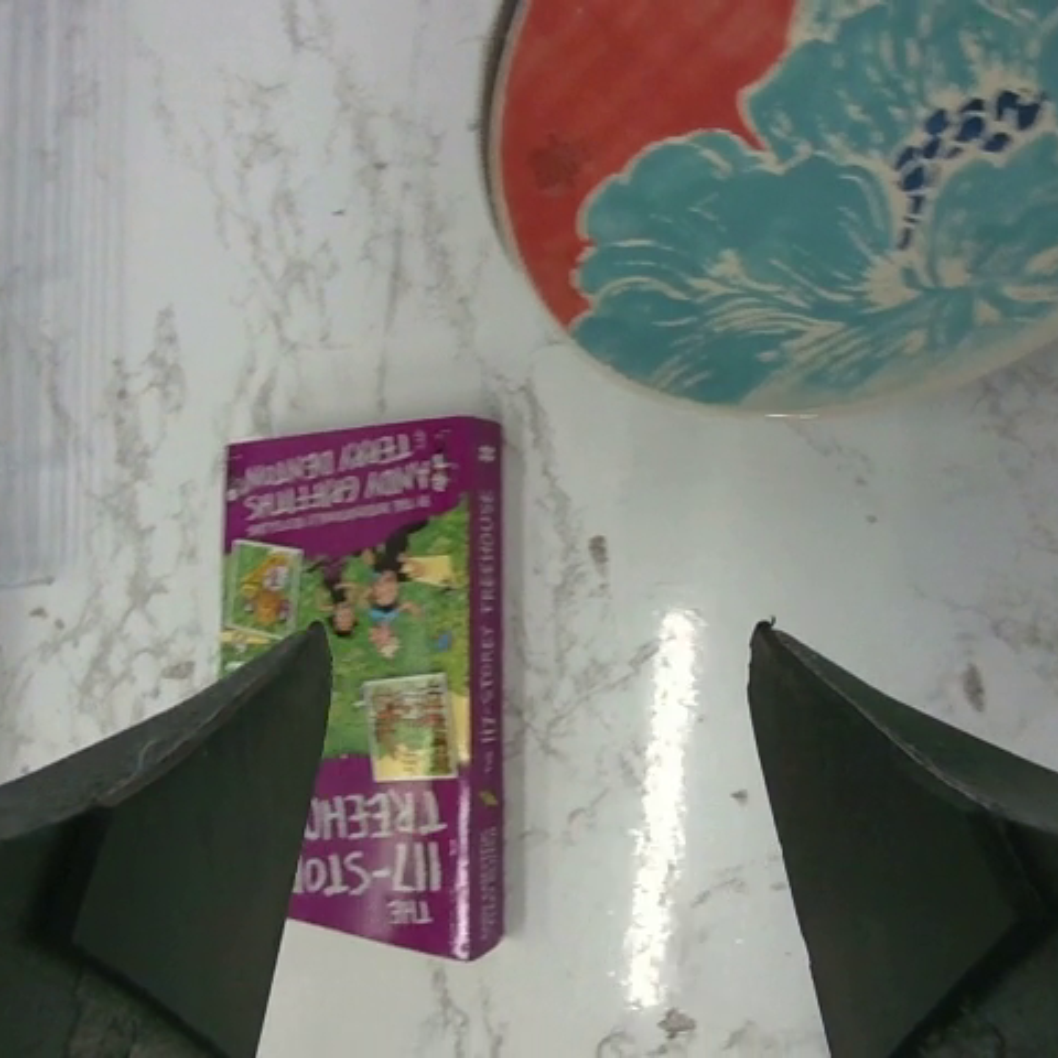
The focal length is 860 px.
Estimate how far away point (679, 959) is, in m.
0.291
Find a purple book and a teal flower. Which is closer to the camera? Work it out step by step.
Purple book: at (360, 530), depth ~ 33.8 cm
Teal flower: at (962, 166), depth ~ 22.2 cm
Depths: 22.2 < 33.8
Answer: teal flower
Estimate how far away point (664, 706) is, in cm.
29.8
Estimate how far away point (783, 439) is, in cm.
28.2
